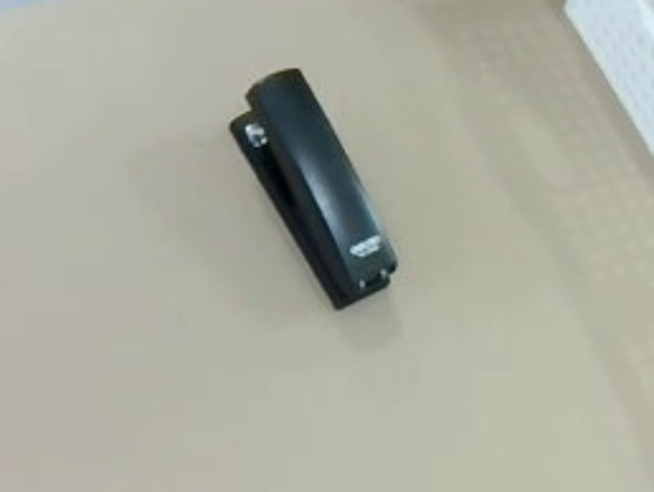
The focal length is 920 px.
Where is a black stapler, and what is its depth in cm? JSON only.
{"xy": [285, 130], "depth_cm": 43.6}
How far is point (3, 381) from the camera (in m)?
0.427
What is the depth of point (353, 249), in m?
0.437
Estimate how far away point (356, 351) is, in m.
0.464
